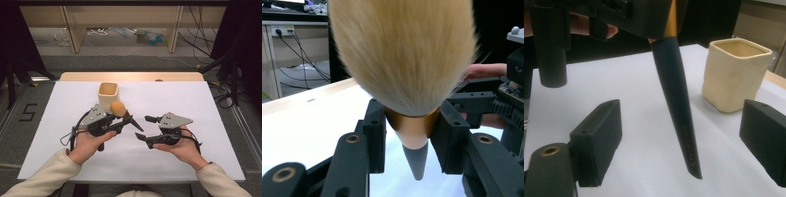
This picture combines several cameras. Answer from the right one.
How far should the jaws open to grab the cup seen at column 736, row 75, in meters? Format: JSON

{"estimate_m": 0.098}

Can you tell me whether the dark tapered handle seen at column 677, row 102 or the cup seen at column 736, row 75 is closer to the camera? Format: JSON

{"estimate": "dark tapered handle"}

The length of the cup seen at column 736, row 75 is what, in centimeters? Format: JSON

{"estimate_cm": 13.7}

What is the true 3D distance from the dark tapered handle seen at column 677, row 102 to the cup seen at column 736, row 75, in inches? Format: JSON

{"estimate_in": 7.7}

